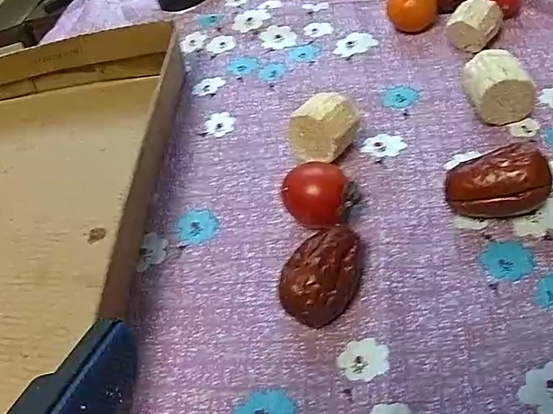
For a loop over y counting up from 0 in top-left-origin pixel coordinates, which is reached first, the wrinkled red date or the tomato near (314, 194)? Format: JSON
Answer:
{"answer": "the tomato"}
Compared with the wrinkled red date, does the tomato near (314, 194) have more room between it and the photo's bottom edge? Format: JSON
Answer:
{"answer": "yes"}
